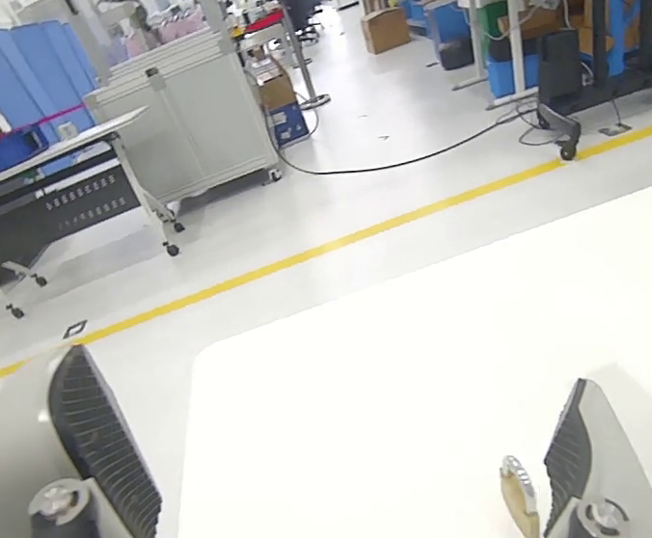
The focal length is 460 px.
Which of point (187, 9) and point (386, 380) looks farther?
point (187, 9)

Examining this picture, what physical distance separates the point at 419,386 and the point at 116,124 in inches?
105.97

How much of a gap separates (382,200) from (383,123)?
1.28 m

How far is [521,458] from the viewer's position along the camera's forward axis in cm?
33.0

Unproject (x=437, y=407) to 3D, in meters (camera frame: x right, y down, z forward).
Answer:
(0.100, 0.123, 0.397)

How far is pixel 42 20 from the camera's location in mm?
6624

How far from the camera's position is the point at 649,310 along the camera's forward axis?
1.359 ft

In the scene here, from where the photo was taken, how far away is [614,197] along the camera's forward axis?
1.86 m

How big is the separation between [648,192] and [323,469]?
0.52 m

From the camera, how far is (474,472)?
333 mm

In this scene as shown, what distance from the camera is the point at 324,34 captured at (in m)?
7.75

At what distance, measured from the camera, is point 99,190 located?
9.497ft

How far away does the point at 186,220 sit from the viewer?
3.30 m

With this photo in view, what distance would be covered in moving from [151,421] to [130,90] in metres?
2.21

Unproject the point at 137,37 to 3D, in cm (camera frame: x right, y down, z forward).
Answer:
(-116.7, -142.2, 318.2)

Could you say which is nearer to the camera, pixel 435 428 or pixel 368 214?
pixel 435 428

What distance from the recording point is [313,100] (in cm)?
468.0

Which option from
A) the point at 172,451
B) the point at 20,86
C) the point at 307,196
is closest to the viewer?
the point at 172,451

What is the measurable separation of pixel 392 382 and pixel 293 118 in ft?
12.54

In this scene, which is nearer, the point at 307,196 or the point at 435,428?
the point at 435,428

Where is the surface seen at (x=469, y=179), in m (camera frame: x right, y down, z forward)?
(0.734, -0.452, 2.443)

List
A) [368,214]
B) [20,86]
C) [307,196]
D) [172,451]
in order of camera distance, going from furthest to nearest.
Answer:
[20,86]
[307,196]
[368,214]
[172,451]

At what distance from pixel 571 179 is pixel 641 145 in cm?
39.2
